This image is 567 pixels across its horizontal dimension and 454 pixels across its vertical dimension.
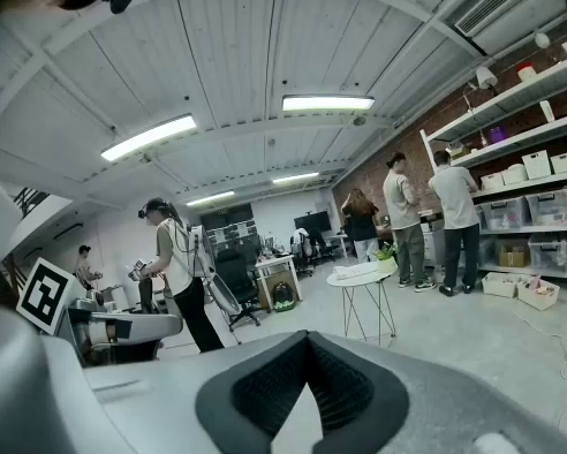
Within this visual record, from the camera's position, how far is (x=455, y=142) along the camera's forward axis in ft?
4.596

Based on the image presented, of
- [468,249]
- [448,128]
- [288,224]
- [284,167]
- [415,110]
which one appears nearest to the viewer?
[468,249]

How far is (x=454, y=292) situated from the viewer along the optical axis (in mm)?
1242

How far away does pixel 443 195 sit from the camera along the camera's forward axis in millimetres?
1256

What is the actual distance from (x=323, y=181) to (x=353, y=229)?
10.005 ft

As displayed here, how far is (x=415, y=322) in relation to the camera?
44.08 inches

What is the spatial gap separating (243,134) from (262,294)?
238.8 cm

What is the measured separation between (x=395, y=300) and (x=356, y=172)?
3.765 meters

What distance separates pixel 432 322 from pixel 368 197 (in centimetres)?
364.5

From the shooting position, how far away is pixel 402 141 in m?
2.690

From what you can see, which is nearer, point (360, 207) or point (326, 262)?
point (360, 207)

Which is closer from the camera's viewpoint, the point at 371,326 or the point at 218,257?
the point at 371,326

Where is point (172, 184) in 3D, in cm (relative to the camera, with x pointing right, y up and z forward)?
(-247.4, 96.3, 363.0)

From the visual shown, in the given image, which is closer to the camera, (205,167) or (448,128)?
(448,128)

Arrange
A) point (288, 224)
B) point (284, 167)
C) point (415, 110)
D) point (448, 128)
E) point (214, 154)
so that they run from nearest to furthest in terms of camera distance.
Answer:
point (448, 128) → point (415, 110) → point (214, 154) → point (284, 167) → point (288, 224)

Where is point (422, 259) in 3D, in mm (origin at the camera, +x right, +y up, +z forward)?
(1596, -351, 1613)

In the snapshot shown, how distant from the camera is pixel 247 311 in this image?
227.1cm

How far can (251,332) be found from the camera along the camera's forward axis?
6.267 ft

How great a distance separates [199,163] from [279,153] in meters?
1.600

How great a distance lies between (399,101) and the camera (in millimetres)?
2257

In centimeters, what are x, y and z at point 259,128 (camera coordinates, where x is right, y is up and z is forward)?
(-37.1, 145.0, 245.4)

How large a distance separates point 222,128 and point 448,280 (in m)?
3.429

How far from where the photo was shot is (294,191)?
522.2 cm
